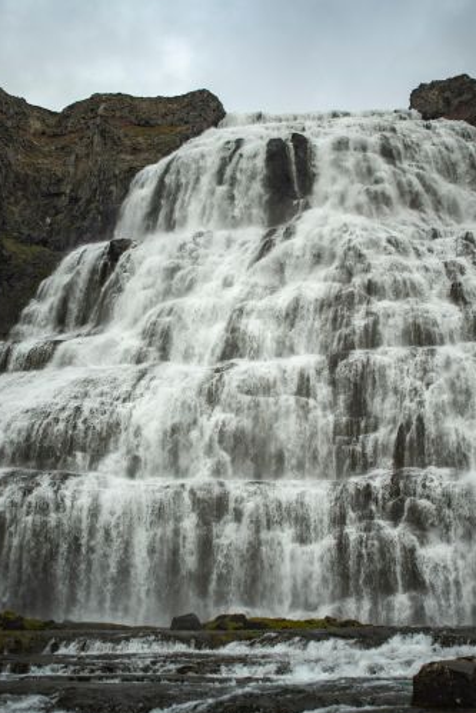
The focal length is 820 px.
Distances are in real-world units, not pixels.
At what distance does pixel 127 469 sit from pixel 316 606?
405 inches

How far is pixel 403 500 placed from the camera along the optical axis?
2949cm

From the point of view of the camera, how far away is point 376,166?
56473 mm

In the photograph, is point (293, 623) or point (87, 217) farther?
point (87, 217)

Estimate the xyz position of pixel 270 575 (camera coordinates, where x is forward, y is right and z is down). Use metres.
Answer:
(29.67, 1.19, 7.87)

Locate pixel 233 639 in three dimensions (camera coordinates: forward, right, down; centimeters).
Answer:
(2213, -11, 758)

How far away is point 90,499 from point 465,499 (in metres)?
13.9

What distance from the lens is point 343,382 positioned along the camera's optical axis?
115ft

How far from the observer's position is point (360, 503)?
2992 cm

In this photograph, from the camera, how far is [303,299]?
40.6m

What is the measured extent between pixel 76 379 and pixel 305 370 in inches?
462

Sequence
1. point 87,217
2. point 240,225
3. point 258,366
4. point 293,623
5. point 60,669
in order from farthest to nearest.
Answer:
point 87,217 > point 240,225 > point 258,366 > point 293,623 > point 60,669

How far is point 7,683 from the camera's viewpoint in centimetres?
1661

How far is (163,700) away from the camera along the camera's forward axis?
14.1 m

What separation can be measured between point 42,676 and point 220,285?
1222 inches

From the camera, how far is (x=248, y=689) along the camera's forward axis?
49.9ft

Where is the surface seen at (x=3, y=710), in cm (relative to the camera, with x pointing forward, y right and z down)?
(1356, -384, 580)

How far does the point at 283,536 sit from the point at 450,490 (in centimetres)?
625

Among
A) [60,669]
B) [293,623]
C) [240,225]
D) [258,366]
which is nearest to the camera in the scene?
[60,669]

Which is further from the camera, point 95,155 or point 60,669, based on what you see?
point 95,155

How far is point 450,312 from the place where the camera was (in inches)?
1502

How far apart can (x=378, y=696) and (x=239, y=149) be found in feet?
168
